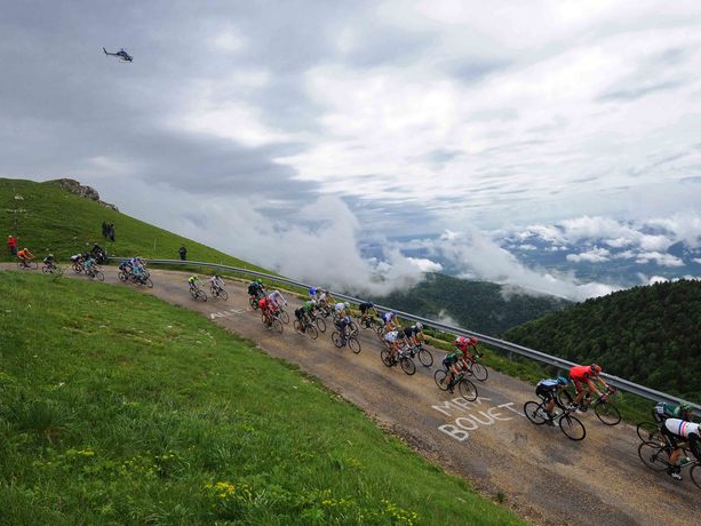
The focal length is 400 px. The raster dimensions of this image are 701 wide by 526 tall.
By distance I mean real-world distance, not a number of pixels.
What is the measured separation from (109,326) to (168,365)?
5678 mm

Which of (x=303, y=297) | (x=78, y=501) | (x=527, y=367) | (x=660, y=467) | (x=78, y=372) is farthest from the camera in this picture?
(x=303, y=297)

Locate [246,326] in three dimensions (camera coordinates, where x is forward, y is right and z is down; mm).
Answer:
(26896, -7074, 4334)

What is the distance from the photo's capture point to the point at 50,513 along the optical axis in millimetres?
4381

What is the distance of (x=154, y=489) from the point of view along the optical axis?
5.48 m

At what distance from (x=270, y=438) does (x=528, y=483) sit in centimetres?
834

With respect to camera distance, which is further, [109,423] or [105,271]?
[105,271]

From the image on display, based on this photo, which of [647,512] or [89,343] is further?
[89,343]

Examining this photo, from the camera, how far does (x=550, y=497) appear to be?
36.7 feet

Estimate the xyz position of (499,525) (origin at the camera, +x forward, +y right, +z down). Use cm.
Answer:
(803, 302, 534)

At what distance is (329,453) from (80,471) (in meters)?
4.46

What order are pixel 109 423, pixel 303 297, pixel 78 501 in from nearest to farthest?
pixel 78 501 < pixel 109 423 < pixel 303 297

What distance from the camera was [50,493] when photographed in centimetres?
483

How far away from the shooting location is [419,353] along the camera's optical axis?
21194mm

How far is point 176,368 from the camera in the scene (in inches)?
529

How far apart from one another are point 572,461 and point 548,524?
3320 mm

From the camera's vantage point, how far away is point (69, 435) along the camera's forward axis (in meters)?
6.61

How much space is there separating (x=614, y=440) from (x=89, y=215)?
253 feet

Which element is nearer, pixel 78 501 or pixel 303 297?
pixel 78 501

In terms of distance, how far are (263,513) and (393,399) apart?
1271 centimetres

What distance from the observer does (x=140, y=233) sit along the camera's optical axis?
69.1 meters

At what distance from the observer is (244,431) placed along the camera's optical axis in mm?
8469

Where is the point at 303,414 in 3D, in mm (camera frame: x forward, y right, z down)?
(12373, -1468, 4747)
